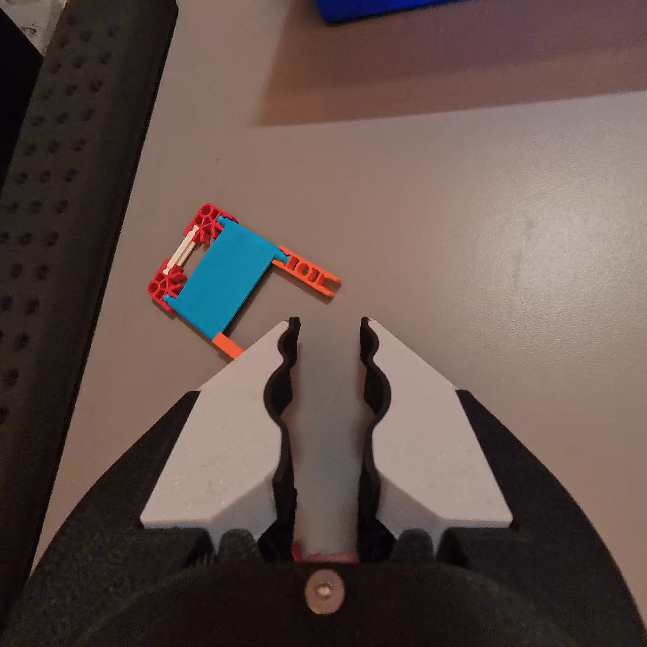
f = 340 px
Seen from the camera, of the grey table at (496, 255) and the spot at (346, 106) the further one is the spot at (346, 106).
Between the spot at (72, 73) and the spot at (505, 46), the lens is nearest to the spot at (505, 46).
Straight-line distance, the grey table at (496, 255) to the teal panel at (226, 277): 13.0 centimeters.
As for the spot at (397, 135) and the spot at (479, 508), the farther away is the spot at (397, 135).
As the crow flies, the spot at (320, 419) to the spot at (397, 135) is 14.6 centimeters.
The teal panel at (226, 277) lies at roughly 18.5 centimeters from the camera.
